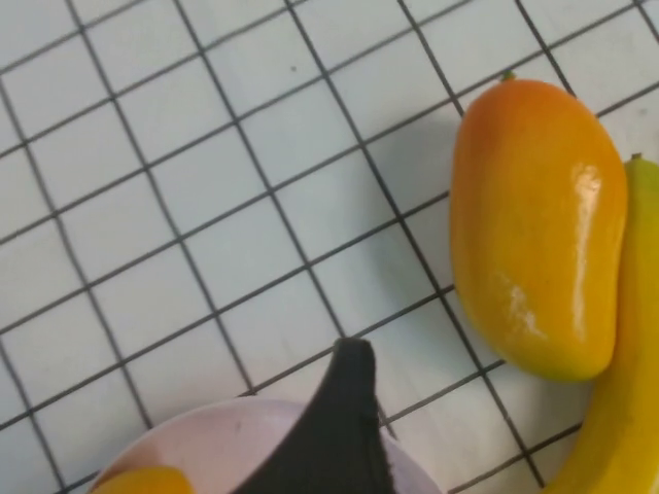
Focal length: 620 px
Question: Quick one: the redder mango at (x=535, y=227) nearer the lens than the pink plate at (x=217, y=448)? Write 1 for yes and 0 for no.
Answer: 1

Question: Quick one: the spot at (x=59, y=125) nearer the lens than the spot at (x=526, y=455)? Write 1 for yes and 0 for no.
Answer: 0

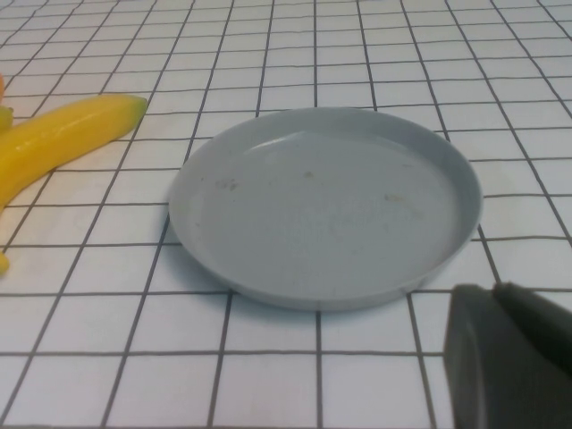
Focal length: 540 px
Question: Quick one: the spot at (x=442, y=72) nearer the lens than the grey-blue plate at (x=322, y=201)? Write 1 for yes and 0 for no.
Answer: 0

Question: Quick one: the spot at (x=71, y=194) nearer the lens than the spot at (x=271, y=46)? Write 1 for yes and 0 for no.
Answer: 1

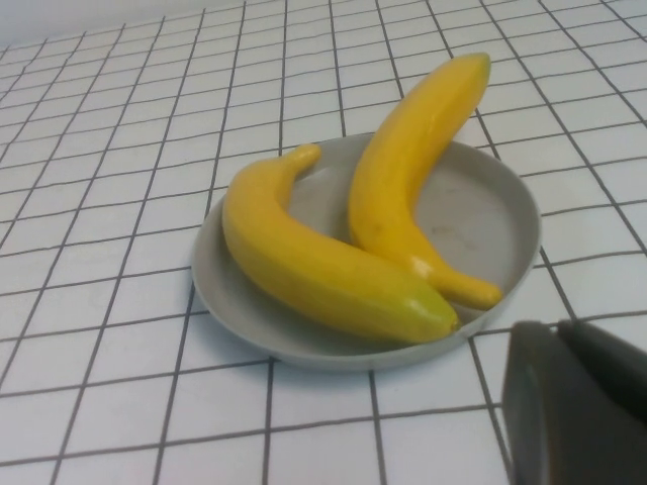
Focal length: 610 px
Question: Quick one: the spot at (x=619, y=442) nearer the lens than the bananas at (x=324, y=267)? Write 1 for yes and 0 for no.
Answer: 1

Question: Quick one: the spot at (x=438, y=149) nearer the lens than the spot at (x=266, y=150)? Write 1 for yes and 0 for no.
Answer: 1

